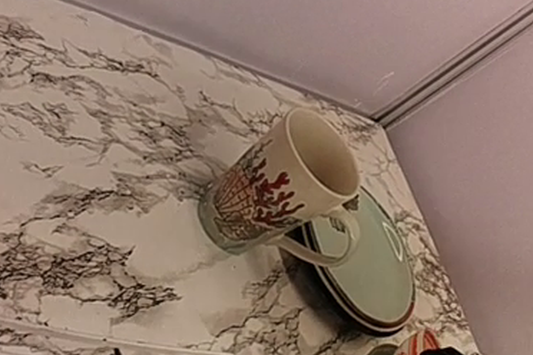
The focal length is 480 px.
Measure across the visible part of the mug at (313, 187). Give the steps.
Physical size ≈ 13.0 cm
Edges: (250, 248), (350, 153)
Apparent size = √((350 − 250)² + (248 − 153)²) = 138 px
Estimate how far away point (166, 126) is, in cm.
48.7
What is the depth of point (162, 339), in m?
0.343
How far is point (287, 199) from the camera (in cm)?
39.5
